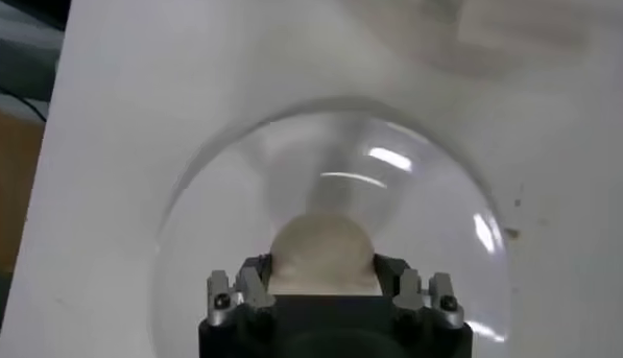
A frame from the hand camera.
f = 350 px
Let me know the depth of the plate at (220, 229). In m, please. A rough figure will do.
0.30 metres.
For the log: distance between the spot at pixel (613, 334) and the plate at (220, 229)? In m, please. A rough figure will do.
0.40 metres.
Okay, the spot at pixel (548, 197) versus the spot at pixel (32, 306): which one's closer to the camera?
The spot at pixel (32, 306).
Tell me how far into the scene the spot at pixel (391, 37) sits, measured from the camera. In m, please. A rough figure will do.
0.33 metres.
